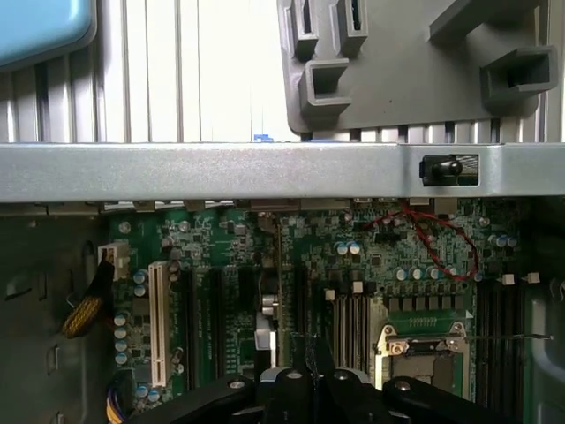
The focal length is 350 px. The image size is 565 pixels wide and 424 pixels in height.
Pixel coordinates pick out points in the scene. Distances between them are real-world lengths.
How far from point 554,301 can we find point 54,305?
336 millimetres

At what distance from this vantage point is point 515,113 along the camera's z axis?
28.5 cm

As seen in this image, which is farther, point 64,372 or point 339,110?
point 339,110

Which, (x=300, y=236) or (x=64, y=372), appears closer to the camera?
(x=64, y=372)

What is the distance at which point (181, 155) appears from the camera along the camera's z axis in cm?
10.0

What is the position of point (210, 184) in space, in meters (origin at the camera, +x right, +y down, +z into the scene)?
(-0.021, -0.009, 0.101)

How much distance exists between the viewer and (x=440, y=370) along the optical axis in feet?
0.880

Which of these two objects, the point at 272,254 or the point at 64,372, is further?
the point at 272,254

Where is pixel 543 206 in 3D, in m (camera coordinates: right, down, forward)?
(0.198, -0.007, 0.260)

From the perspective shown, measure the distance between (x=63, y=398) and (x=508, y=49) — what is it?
401mm

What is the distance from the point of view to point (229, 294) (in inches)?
9.99

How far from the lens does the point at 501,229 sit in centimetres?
26.9

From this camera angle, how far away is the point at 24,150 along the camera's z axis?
0.096 metres

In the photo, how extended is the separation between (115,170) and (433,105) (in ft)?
0.841

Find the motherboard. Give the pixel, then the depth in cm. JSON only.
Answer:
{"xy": [397, 255], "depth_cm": 26.4}

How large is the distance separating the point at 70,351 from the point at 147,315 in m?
0.053

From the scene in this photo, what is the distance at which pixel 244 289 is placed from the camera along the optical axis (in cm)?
25.3

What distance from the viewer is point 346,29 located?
24.8 cm
